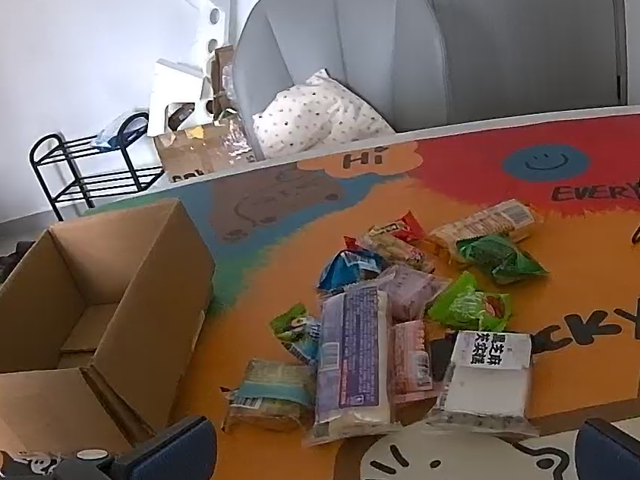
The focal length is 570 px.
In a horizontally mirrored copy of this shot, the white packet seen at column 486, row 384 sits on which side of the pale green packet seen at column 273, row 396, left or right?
left
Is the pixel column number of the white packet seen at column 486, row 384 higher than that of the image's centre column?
yes
